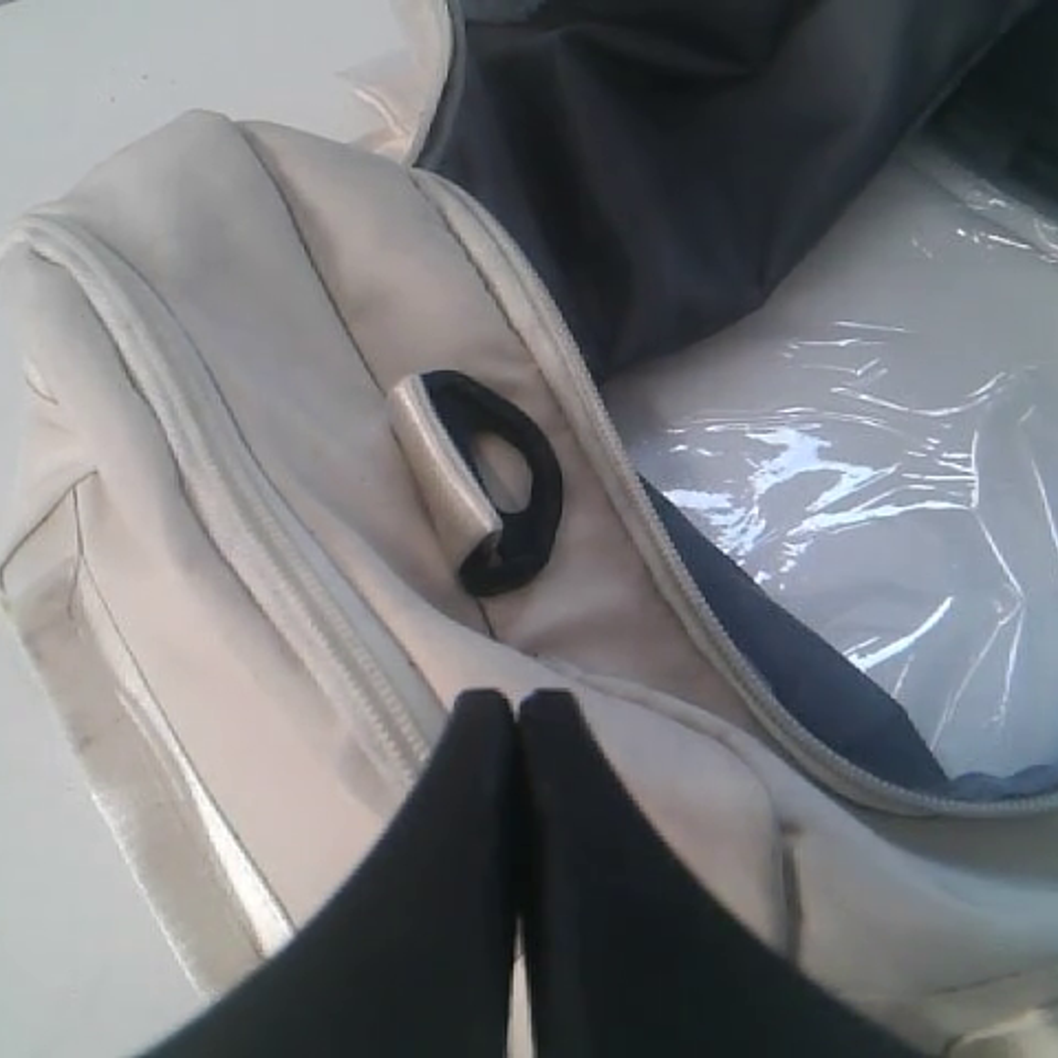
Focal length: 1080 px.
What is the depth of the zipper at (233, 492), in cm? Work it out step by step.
Physical size: about 1.4 cm
Edge pixels: (199, 517), (266, 470)
Size in the image = sqrt((266 - 199)^2 + (517 - 470)^2) = 82 px
Depth = focal length * physical size / size in the image = 1080 * 1.4 / 82 = 18.4 cm
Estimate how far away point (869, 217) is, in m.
0.404
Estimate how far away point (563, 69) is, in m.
0.360
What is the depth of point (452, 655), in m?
0.174
